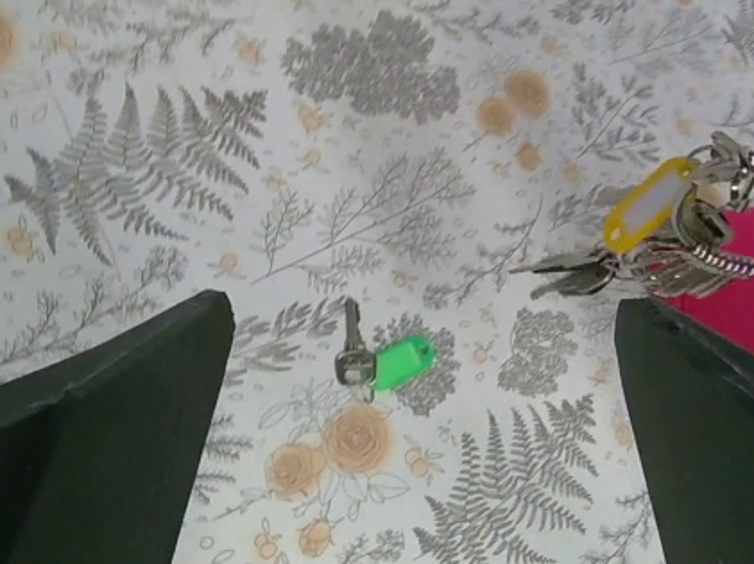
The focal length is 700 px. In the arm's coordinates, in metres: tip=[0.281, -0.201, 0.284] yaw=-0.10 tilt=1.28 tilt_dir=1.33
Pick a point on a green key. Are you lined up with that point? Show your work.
Green key: pixel (411, 357)
Spot straight below the gripper: (214, 421)
Gap right in the picture ~ 0.113 m
Gap up in the picture ~ 0.044 m
Picture right, in the arm's axes = (cos(yaw), sin(yaw)) = (cos(-0.10), sin(-0.10)) = (0.995, -0.100)
Picture up, in the arm's axes = (-sin(yaw), cos(yaw)) = (0.100, 0.995)
Move = gap right * picture right + gap up * picture up = 0.113 * (0.995, -0.100) + 0.044 * (0.100, 0.995) = (0.117, 0.032) m
Goal = tip + move = (0.281, -0.201) + (0.117, 0.032) = (0.398, -0.169) m
Length of the move = sqrt(0.117**2 + 0.032**2) = 0.121 m
Lined up (within 0.02 m)? 0.121 >= 0.02, so no
